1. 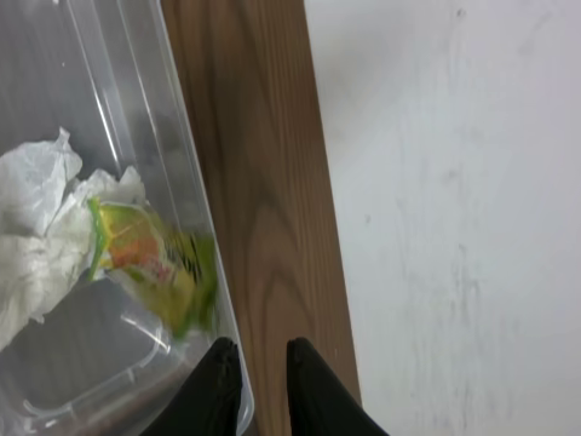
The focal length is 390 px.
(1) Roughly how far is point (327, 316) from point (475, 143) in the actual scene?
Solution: approximately 25.8cm
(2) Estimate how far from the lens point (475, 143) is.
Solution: approximately 32.8cm
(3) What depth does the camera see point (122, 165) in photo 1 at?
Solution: approximately 27.9cm
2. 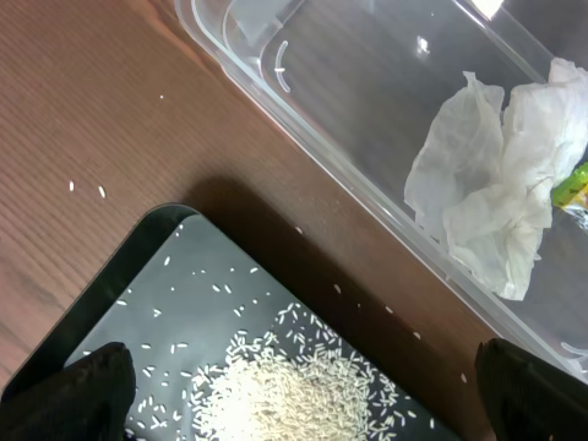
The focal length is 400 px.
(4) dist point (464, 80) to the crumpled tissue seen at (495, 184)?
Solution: approximately 7.2cm
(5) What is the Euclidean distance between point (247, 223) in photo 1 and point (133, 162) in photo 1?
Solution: approximately 12.7cm
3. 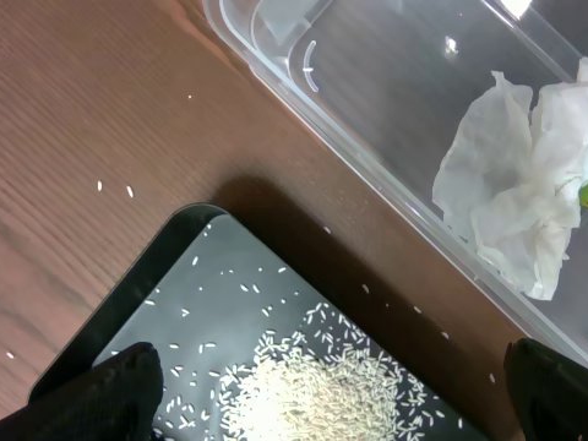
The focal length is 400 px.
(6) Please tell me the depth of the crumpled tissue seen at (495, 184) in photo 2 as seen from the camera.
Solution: approximately 22.1cm
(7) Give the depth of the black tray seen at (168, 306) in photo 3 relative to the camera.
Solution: approximately 28.1cm
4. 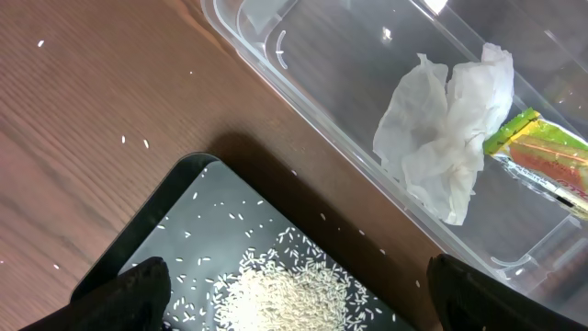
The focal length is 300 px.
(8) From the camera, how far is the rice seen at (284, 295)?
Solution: approximately 27.1cm
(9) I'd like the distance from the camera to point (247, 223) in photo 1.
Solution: approximately 37.5cm
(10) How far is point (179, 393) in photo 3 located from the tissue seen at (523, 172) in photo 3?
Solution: approximately 26.8cm
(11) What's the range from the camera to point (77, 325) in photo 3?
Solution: approximately 29.6cm
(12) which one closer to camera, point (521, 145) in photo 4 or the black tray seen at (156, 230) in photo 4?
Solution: point (521, 145) in photo 4
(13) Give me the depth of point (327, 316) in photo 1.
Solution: approximately 48.2cm
